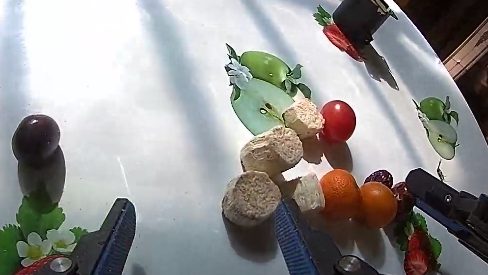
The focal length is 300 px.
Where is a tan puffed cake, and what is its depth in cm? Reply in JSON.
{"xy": [251, 198], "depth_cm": 14.5}
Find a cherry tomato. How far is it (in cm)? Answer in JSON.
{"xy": [338, 116], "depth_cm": 19.9}
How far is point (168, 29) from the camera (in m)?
0.218
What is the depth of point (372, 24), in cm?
30.5
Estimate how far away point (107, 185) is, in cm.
14.2
